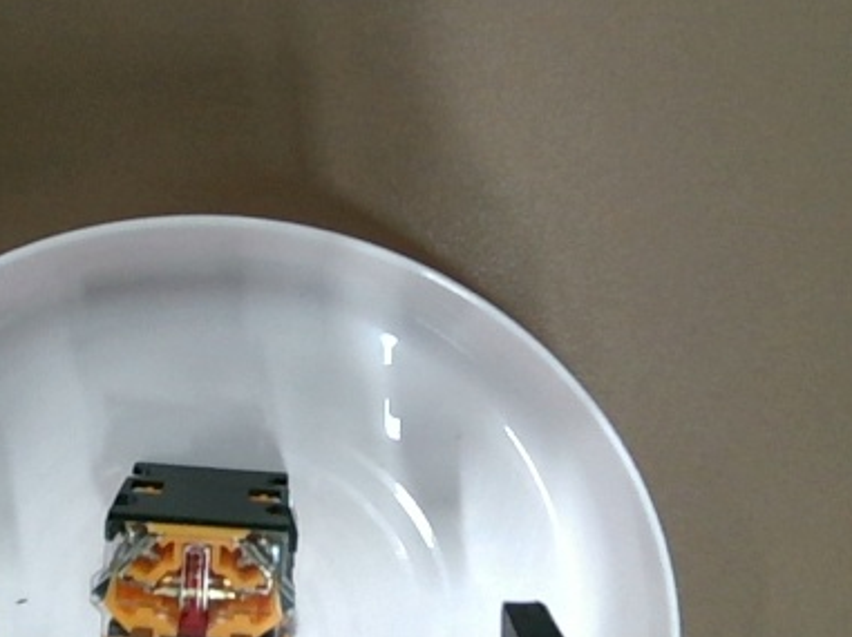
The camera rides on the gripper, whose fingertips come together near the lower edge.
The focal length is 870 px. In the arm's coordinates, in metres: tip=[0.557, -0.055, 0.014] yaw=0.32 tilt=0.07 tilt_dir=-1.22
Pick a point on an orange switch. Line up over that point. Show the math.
Orange switch: at (202, 600)
Where the gripper would land: (247, 620)
Offset right in the image ≈ -0.008 m
Offset up in the image ≈ 0.008 m
Image right, in the arm's axes = (cos(yaw), sin(yaw)) = (cos(0.32), sin(0.32)) = (0.949, 0.315)
Image up, in the arm's axes = (-sin(yaw), cos(yaw)) = (-0.315, 0.949)
Move = offset right × image right + offset up × image up = -0.008 × (0.949, 0.315) + 0.008 × (-0.315, 0.949) = (-0.010, 0.005) m
New position = tip + move = (0.557, -0.055) + (-0.010, 0.005) = (0.547, -0.050) m
Distance to move = √((-0.010)² + 0.005²) = 0.011 m
Lined up already (within 0.02 m)? 0.011 < 0.02, so yes
